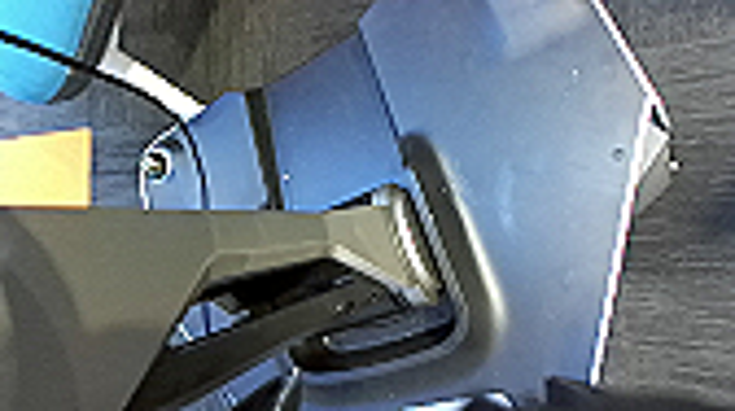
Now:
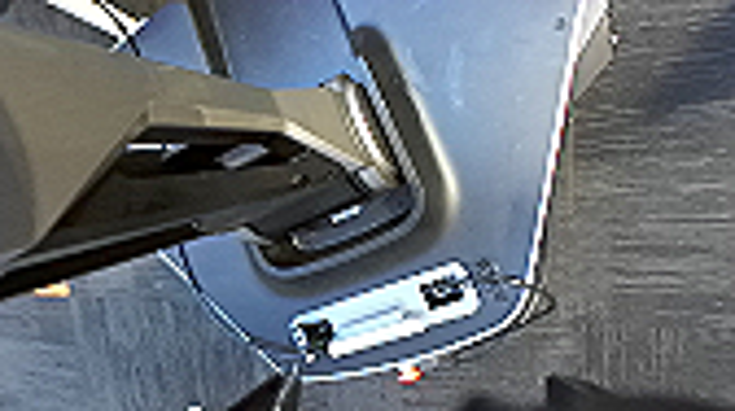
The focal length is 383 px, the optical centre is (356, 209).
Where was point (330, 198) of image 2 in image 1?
[369, 310]
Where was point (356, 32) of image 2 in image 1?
[405, 140]
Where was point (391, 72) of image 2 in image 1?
[439, 183]
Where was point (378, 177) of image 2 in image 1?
[422, 295]
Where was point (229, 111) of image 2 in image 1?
[286, 249]
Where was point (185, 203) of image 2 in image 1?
[235, 364]
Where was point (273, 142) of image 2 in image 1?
[321, 264]
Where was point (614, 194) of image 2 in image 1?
[669, 313]
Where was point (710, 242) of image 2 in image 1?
out of view
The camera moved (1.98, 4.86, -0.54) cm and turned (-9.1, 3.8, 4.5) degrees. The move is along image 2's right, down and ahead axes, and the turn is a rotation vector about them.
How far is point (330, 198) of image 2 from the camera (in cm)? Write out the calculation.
In image 1: (369, 310)
Lens distortion: small
With the camera's turn undone = (369, 310) rotated by (9.1, -3.8, -4.5) degrees = (349, 247)
Disparity in y = 247 − 198 = 49 px
Pixels from centre = 247 − 209 = 38 px
Depth = (focal length × move down − pixels from centre × move ahead) ÷ disparity = (383 × 4.86 − 38 × (-0.54)) ÷ 49 = (1861.38 − (-20.52)) ÷ 49 = 1881.9 ÷ 49 = 38.4 cm
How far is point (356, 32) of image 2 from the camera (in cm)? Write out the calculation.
In image 1: (405, 140)
Lens distortion: small
With the camera's turn undone = (405, 140) rotated by (9.1, -3.8, -4.5) degrees = (373, 73)
Disparity in y = 73 − 32 = 41 px
Pixels from centre = 73 − 209 = -136 px
Depth = (focal length × move down − pixels from centre × move ahead) ÷ disparity = (383 × 4.86 − (-136) × (-0.54)) ÷ 41 = (1861.38 − 73.44) ÷ 41 = 1787.94 ÷ 41 = 43.6 cm
